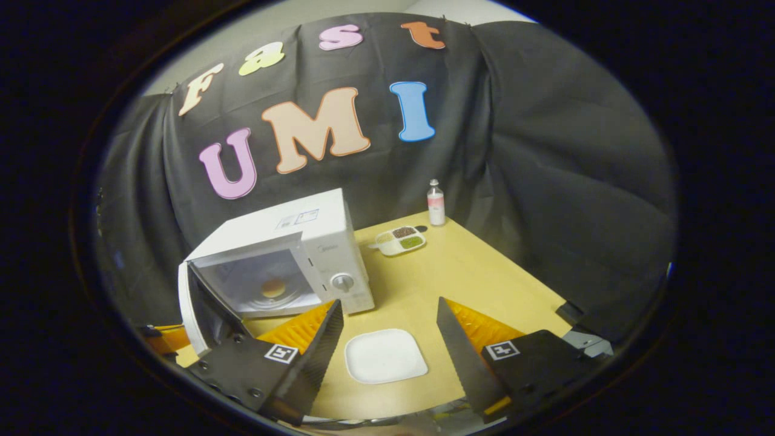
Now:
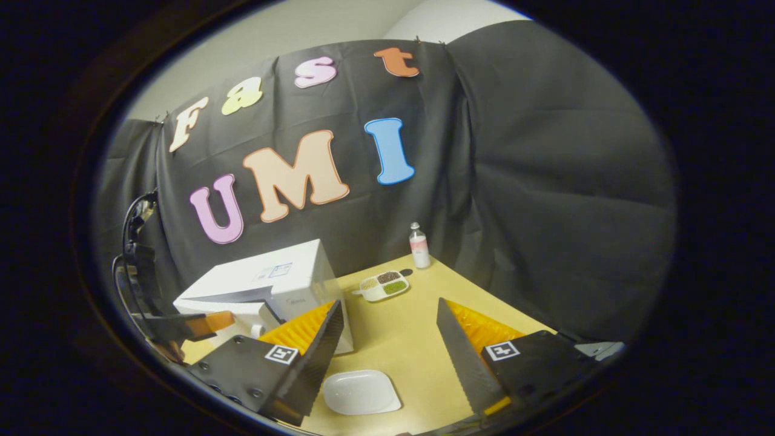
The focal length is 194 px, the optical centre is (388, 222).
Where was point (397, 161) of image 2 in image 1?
[419, 121]
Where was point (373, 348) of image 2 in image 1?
[394, 305]
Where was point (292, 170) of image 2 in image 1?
[313, 122]
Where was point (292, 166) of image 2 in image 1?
[313, 118]
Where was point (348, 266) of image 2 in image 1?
[364, 219]
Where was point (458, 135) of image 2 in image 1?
[478, 104]
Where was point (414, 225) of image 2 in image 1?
[433, 182]
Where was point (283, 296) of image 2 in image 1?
[311, 243]
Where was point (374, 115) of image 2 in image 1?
[400, 78]
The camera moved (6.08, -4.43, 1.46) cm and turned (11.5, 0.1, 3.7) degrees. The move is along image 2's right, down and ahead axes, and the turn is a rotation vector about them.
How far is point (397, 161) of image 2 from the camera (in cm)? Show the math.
Same point in image 1: (419, 121)
Lens distortion: too large to triangulate
Estimated depth ≈ 71.5 cm
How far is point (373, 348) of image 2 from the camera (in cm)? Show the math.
Same point in image 1: (394, 305)
Lens distortion: too large to triangulate
Estimated depth ≈ 36.8 cm
